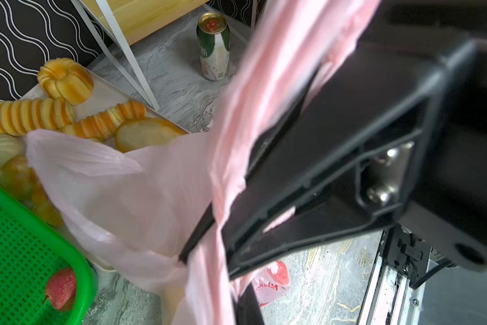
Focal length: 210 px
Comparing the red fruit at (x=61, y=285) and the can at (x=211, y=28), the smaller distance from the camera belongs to the red fruit.
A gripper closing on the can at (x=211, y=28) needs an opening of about 6.1 cm.
